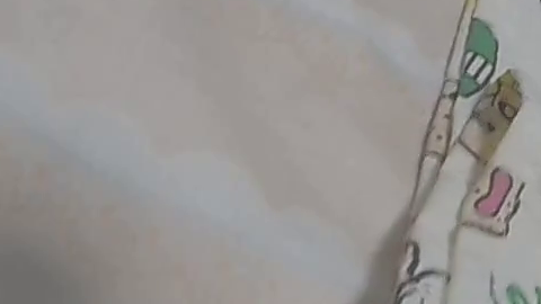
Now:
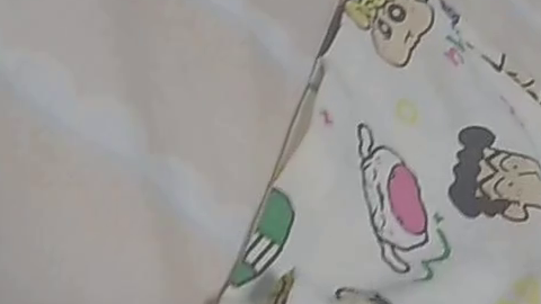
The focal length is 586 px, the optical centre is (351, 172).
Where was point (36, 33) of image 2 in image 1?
[98, 80]
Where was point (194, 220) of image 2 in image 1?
[341, 293]
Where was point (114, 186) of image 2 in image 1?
[229, 265]
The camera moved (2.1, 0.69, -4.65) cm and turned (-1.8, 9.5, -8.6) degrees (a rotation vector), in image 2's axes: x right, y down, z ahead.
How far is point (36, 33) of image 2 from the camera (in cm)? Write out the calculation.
Match in image 1: (98, 80)
Lens distortion: too large to triangulate
Depth by eye ≈ 17.1 cm
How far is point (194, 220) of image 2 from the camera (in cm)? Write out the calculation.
Match in image 1: (341, 293)
Lens distortion: small
With the camera's turn undone = (341, 293) rotated by (1.8, -9.5, 8.6) degrees = (226, 266)
Disparity in y = 266 − 220 = 46 px
Pixels from centre = 266 − 172 = 94 px
Depth = (focal length × move down − pixels from centre × move ahead) ÷ disparity = (586 × 0.69 − 94 × (-4.65)) ÷ 46 = (404.34 − (-437.1)) ÷ 46 = 841.44 ÷ 46 = 18.3 cm
